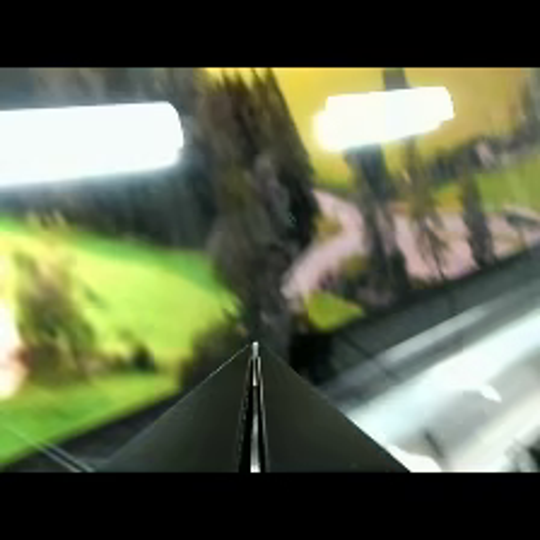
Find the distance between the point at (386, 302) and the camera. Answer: 505 mm
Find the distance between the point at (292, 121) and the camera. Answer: 454 mm
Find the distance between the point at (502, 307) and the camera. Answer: 601 mm
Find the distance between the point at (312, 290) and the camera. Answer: 458 mm
